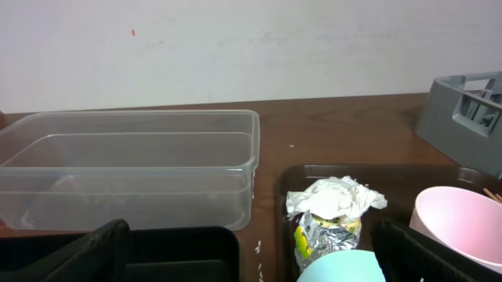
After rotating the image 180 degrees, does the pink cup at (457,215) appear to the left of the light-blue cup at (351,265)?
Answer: yes
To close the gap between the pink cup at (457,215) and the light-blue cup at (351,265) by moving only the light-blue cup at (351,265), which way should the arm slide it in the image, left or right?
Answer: right
